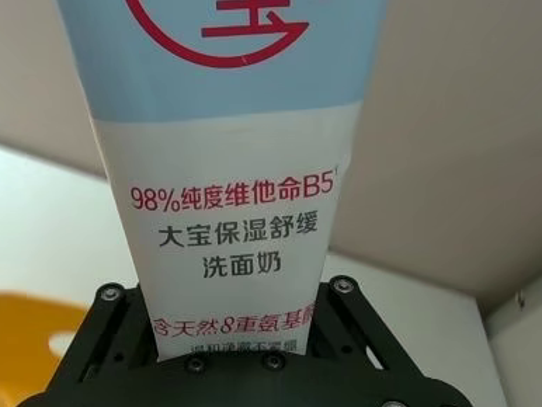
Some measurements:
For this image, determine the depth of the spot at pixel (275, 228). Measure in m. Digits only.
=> 0.11
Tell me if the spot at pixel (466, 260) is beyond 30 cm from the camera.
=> yes
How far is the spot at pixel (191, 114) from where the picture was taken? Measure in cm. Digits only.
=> 9
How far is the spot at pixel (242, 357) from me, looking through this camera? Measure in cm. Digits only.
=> 12
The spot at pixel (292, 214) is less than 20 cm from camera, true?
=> yes
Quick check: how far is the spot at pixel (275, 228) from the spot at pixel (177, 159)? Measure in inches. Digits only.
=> 1
